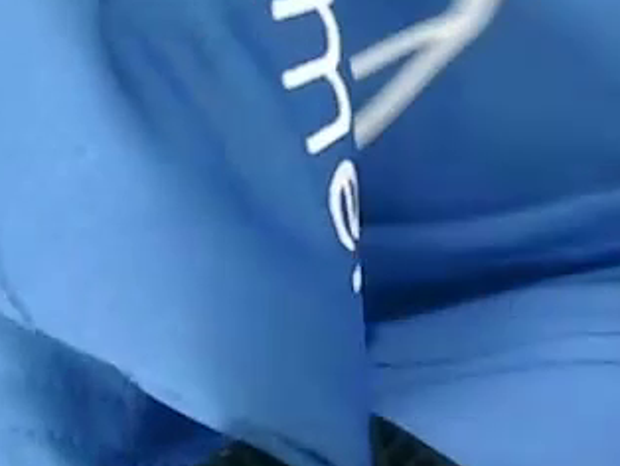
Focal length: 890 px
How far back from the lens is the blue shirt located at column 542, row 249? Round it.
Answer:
16 centimeters
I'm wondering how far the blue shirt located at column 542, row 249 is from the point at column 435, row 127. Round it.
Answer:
3 centimeters
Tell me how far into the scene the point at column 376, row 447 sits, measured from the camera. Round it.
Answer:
12 centimeters
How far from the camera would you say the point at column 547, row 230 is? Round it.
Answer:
15 centimeters
